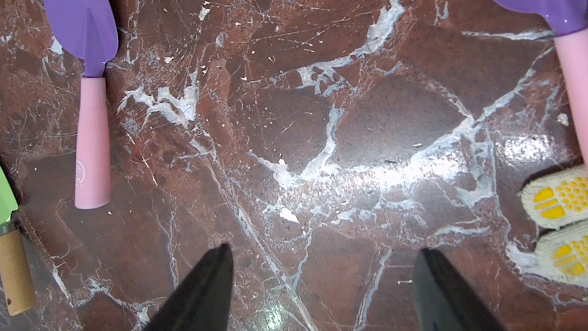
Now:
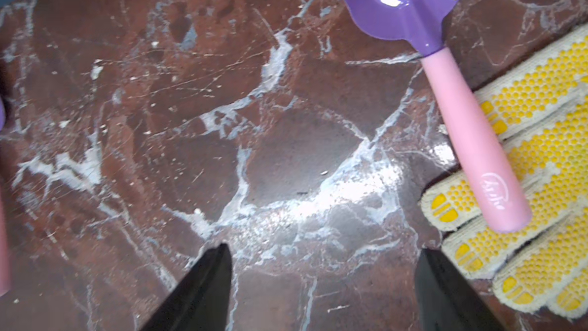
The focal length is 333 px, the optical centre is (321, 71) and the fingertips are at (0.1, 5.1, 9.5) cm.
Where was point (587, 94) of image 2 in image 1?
out of view
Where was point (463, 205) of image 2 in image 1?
[574, 204]
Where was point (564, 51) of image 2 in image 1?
out of view
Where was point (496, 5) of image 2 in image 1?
out of view
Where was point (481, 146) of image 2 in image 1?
out of view
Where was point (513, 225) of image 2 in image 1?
out of view
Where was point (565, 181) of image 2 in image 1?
out of view
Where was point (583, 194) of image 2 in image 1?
out of view
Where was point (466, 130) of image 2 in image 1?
out of view
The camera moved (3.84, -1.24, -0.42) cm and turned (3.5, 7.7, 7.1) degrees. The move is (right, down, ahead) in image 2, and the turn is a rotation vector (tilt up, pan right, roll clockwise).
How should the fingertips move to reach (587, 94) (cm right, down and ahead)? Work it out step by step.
Match in image 1: out of view, so can't triangulate
Depth ≈ 19.1 cm
Right of the camera = (x - centre x) · depth / focal length = (587 - 321) · 19.1 / 333 = 15.3 cm
Down from the camera = (y - centre y) · depth / focal length = (94 - 71) · 19.1 / 333 = 1.3 cm
Offset = (right, down, depth) - fingertips = (15.3, 1.3, 19.1) - (0.1, 5.1, 9.5) = (15.2, -3.8, 9.6) cm
Would closing now pinch that exact spot? no
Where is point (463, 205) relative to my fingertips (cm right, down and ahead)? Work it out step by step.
Match in image 1: (574, 204)
Lens distortion: small
Corrected for the turn = (574, 204) rotated by (-3.5, -7.7, -7.1) degrees = (528, 187)
Parallax in x = 528 - 463 = 65 px
Pixels from centre = 528 - 321 = 207 px
Depth = (focal length · move right - pixels from centre · move ahead) / parallax = (333 · 3.84 - 207 · (-0.42)) / 65 = (1278.72 - (-86.94)) / 65 = 1365.66 / 65 = 21.0 cm
Right of the camera ≈ 9.1 cm
Down from the camera ≈ 7.9 cm
Offset = (right, down, depth) - fingertips = (9.1, 7.9, 21.0) - (0.1, 5.1, 9.5) = (9.0, 2.8, 11.5) cm
Would closing now pinch that exact spot? no
